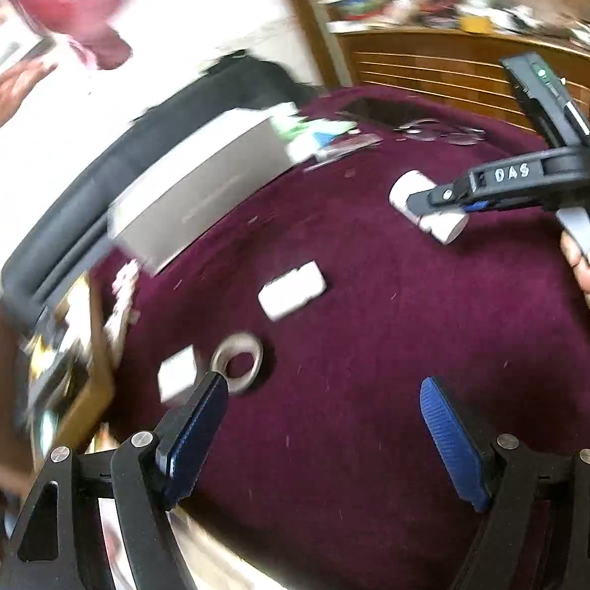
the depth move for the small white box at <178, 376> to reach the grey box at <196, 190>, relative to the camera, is farther
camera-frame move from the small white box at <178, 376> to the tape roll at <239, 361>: 0.055 m to the right, 0.012 m up and 0.030 m forward
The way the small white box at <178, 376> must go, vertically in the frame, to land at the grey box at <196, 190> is up.
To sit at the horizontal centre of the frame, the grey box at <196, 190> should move right.
